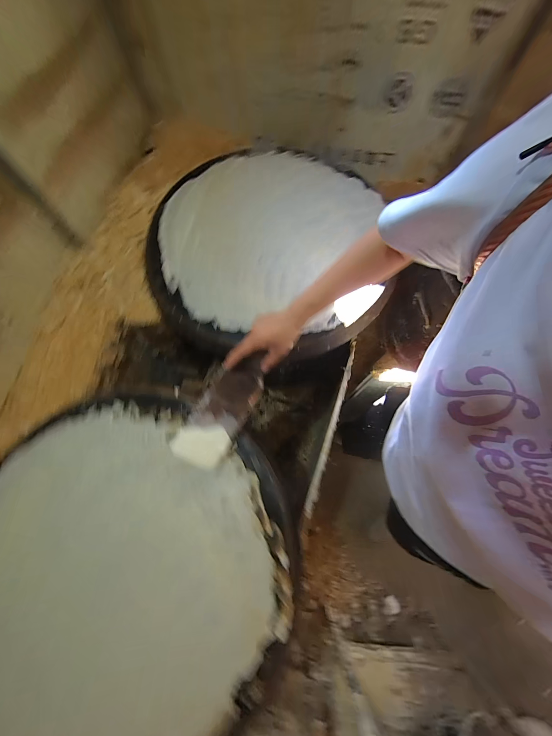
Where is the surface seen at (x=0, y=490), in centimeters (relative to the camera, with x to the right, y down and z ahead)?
(-50.8, 22.4, 48.9)

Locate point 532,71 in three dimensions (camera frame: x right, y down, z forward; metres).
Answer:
(0.526, -0.612, 0.547)

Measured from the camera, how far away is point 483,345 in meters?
0.193

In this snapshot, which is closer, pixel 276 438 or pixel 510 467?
pixel 510 467

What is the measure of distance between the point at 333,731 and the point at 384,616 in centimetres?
33.4

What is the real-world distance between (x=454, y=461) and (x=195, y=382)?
1107 mm

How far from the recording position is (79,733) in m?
0.391

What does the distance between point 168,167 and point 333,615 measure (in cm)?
169.7

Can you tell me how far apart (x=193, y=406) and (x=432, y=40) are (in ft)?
3.624

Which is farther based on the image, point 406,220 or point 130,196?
point 130,196

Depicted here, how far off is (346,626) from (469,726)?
351mm

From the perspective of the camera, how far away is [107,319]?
0.734m

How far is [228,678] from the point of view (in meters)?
0.404

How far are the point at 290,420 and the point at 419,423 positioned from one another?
80.5 cm

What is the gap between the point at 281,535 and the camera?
1.547 feet

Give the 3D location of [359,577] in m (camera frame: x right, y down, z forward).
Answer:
(0.312, 0.781, 1.005)

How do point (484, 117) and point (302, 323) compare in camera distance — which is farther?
point (484, 117)

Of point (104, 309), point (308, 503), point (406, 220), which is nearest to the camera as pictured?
point (406, 220)

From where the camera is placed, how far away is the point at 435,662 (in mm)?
753

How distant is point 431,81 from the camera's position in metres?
0.790

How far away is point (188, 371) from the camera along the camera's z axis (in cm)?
116.7

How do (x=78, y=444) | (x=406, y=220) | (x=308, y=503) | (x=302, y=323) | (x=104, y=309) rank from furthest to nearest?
1. (x=104, y=309)
2. (x=308, y=503)
3. (x=78, y=444)
4. (x=302, y=323)
5. (x=406, y=220)

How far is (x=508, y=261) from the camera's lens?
0.170 metres
